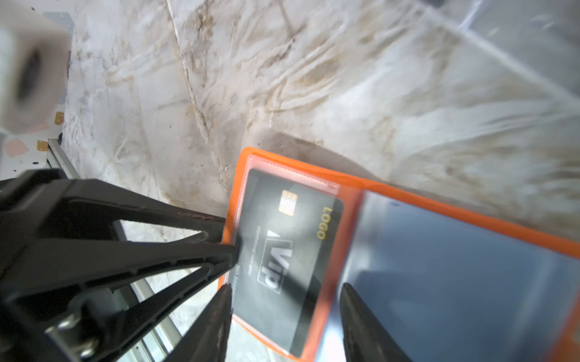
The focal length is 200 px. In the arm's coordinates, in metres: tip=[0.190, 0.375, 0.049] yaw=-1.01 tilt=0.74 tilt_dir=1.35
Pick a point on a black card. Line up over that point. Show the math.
Black card: pixel (282, 250)
Spot straight below the gripper: (297, 284)
Error right in the picture ≈ -0.007 m
Error up in the picture ≈ 0.015 m
Picture right, in the arm's axes = (cos(yaw), sin(yaw)) = (cos(-1.01), sin(-1.01)) = (0.532, -0.847)
Picture up, in the arm's axes = (-sin(yaw), cos(yaw)) = (0.847, 0.532)
Move = error right × picture right + error up × picture up = -0.007 × (0.532, -0.847) + 0.015 × (0.847, 0.532) = (0.009, 0.014) m
New position = tip + move = (0.190, 0.375) + (0.009, 0.014) = (0.199, 0.389) m
Distance to move = √(0.009² + 0.014²) = 0.017 m
Lined up to begin with (within 0.02 m)? 0.017 < 0.02, so yes
